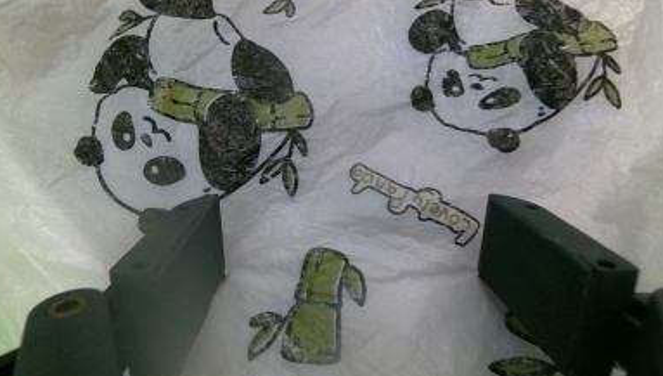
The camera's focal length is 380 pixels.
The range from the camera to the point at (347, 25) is 14.0 cm.
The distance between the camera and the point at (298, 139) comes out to 11.9 cm.
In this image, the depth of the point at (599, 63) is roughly 12.9 cm.
